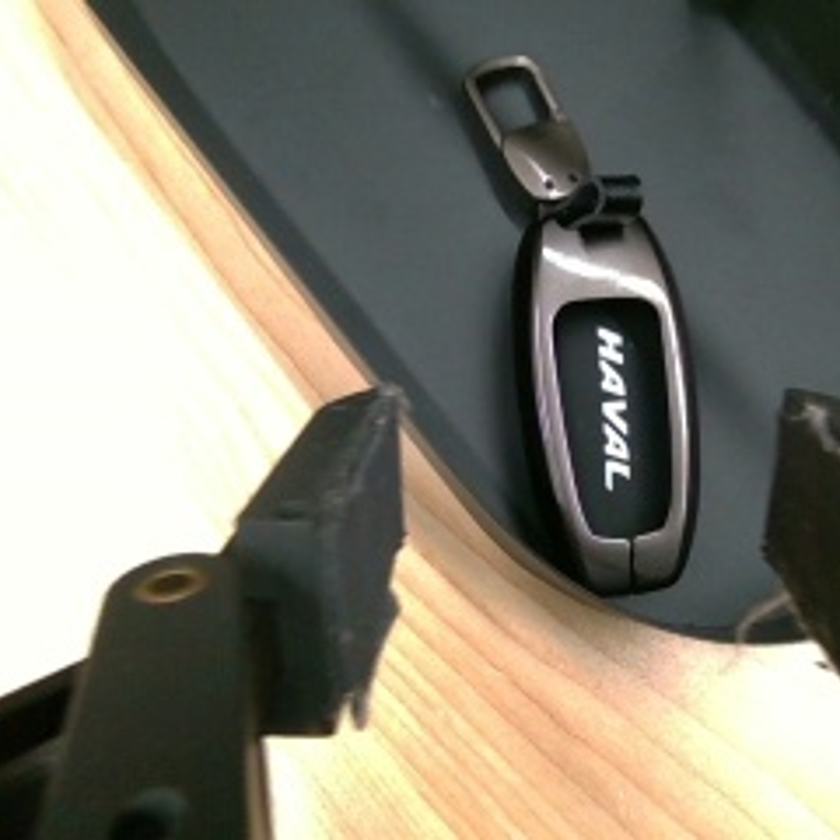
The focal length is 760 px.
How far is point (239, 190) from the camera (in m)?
0.186
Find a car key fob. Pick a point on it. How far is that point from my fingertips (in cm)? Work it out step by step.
Where the fingertips would meet: at (583, 464), depth ≈ 11.2 cm
Car key fob: at (603, 351), depth ≈ 17.5 cm
Forward = object depth − fingertip depth = 17.5 − 11.2 = 6.3 cm
Right of the fingertips ≈ 1.0 cm
Down from the fingertips ≈ -2.2 cm
Total distance = √(forward² + right² + down²) = √(6.3² + 1.0² + (-2.2)²) = 6.7 cm
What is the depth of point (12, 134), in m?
0.182
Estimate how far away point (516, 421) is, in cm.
18.6
